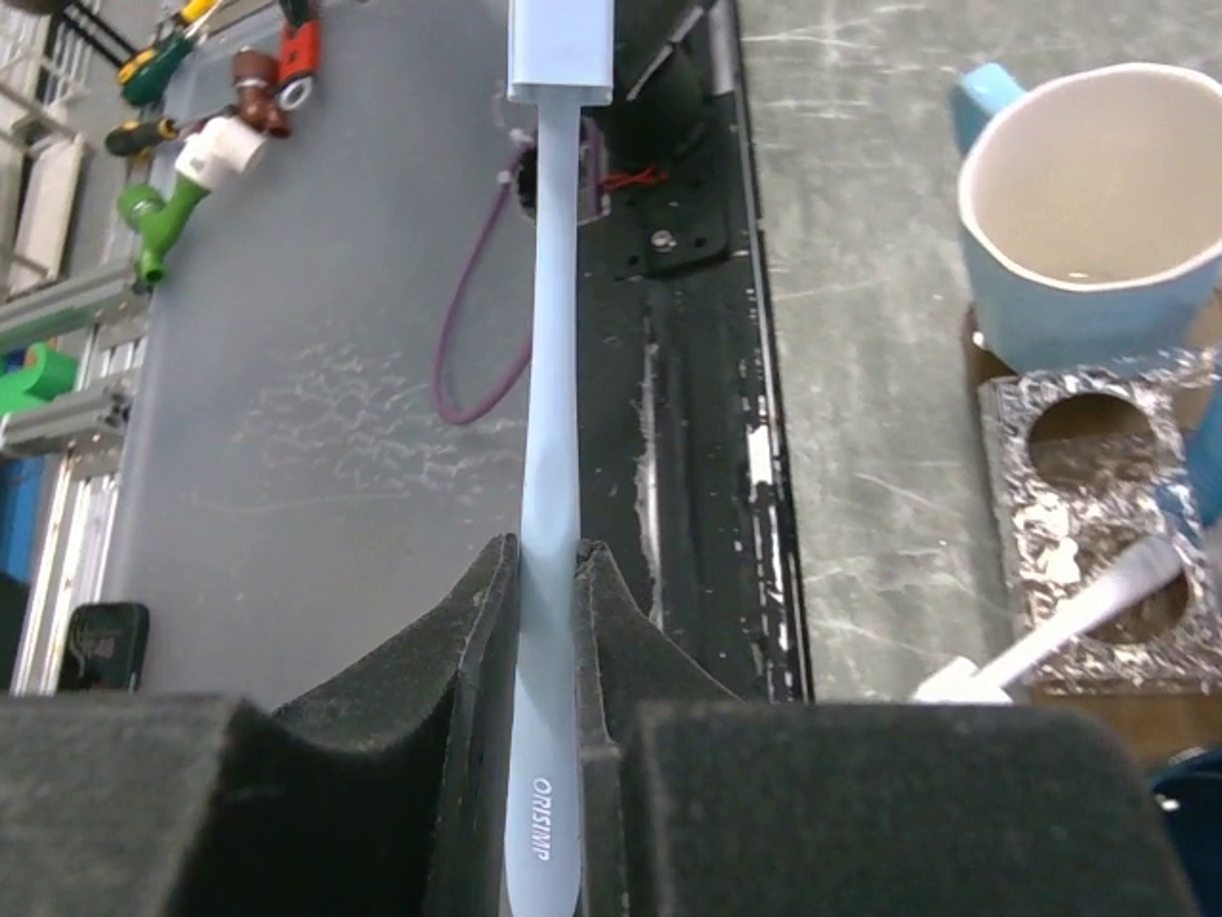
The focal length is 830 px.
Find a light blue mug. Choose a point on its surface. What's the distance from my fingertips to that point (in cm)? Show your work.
Where the fingertips would meet: at (548, 559), depth ≈ 14.9 cm
Light blue mug: at (1119, 161), depth ≈ 28.5 cm
Ahead = object depth − fingertip depth = 28.5 − 14.9 = 13.6 cm
Right of the fingertips ≈ 19.3 cm
Down from the fingertips ≈ -12.0 cm
Straight-line distance = √(ahead² + right² + down²) = √(13.6² + 19.3² + (-12.0)²) = 26.5 cm
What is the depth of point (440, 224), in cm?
57.3
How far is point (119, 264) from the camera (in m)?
0.696
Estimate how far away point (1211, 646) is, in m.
0.234
